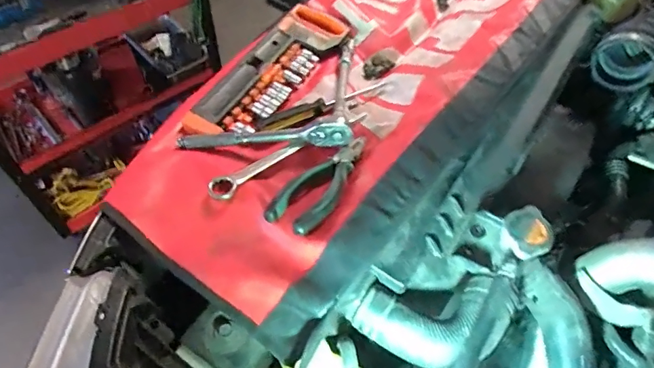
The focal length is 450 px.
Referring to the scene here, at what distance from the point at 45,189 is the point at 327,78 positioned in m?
1.408

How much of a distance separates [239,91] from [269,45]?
0.094 m

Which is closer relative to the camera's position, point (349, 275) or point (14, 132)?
point (349, 275)

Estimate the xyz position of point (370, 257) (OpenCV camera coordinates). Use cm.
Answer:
(3.8, 6.5, 39.9)

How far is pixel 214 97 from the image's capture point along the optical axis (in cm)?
55.0

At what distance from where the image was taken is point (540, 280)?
0.441 metres

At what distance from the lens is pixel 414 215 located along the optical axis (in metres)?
0.428

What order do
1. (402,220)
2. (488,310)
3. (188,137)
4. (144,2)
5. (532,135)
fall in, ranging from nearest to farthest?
(488,310) → (402,220) → (188,137) → (532,135) → (144,2)

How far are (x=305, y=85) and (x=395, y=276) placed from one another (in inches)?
12.04

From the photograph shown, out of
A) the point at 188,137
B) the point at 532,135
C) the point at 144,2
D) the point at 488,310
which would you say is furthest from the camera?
the point at 144,2

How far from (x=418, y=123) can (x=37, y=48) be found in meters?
1.083

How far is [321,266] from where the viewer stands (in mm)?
402

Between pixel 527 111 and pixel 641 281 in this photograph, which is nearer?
pixel 641 281

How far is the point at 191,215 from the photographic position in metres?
0.457

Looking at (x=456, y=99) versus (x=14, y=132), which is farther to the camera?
(x=14, y=132)

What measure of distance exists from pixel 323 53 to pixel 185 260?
0.343 meters

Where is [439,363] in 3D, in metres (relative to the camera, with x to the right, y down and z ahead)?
(0.096, 0.153, 0.382)

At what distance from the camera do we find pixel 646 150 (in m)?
0.594

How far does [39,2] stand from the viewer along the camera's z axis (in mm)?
1235

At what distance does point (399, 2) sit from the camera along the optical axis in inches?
29.15

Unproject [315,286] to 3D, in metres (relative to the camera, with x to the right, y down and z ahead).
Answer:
(-0.010, 0.090, 0.392)

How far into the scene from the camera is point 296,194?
46.0cm

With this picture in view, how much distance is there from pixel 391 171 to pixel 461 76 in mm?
185
